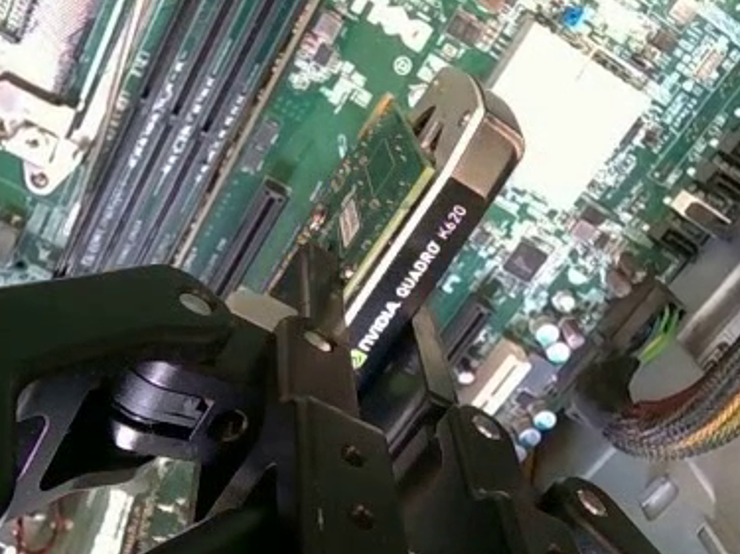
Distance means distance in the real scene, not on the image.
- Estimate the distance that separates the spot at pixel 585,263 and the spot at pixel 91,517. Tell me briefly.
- 19.5 centimetres
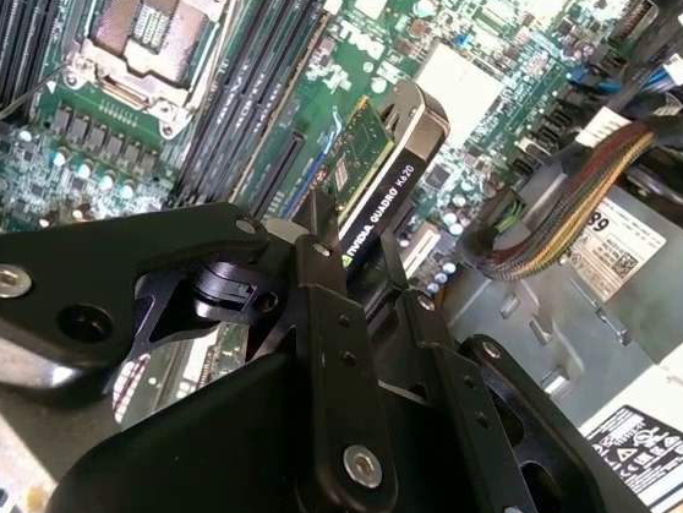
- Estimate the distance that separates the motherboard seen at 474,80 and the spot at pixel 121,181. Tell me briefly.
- 21.4 centimetres
